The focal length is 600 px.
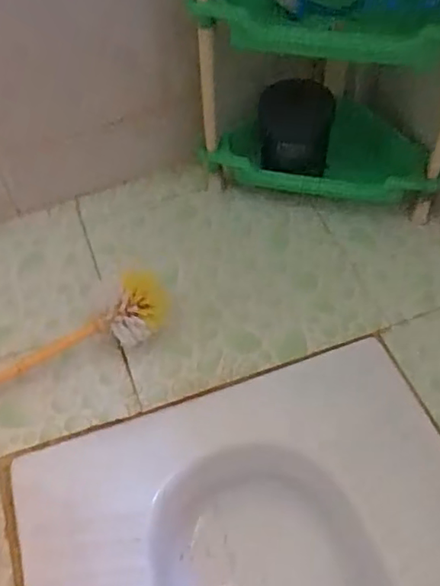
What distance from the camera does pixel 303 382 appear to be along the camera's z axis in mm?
669

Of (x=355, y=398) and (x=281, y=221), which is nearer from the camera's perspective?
(x=355, y=398)

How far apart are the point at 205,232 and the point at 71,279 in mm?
190

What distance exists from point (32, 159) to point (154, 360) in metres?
0.376

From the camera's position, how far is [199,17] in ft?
2.265

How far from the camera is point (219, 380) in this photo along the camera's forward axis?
0.668 m

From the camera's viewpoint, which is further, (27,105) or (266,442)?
(27,105)

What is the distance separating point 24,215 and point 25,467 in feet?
1.393

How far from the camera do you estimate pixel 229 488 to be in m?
0.656

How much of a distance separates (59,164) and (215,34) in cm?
30.7

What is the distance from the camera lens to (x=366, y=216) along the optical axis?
846 mm

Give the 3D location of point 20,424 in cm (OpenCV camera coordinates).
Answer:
(-21.1, 14.0, 63.8)

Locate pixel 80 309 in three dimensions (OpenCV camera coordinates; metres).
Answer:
(-0.175, 0.020, 0.754)

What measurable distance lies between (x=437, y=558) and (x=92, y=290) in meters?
0.491

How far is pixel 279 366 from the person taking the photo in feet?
2.214

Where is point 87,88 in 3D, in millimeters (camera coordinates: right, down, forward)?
(-174, -268, 788)

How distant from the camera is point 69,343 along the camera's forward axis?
0.665 metres

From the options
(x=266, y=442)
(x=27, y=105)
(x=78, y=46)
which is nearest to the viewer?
(x=266, y=442)

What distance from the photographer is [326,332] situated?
70.6 cm

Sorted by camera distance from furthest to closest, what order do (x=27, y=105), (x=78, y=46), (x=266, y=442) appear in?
1. (x=27, y=105)
2. (x=78, y=46)
3. (x=266, y=442)

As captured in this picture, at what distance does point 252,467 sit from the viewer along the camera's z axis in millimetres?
643

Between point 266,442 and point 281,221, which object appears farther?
point 281,221

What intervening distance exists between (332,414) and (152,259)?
1.032ft
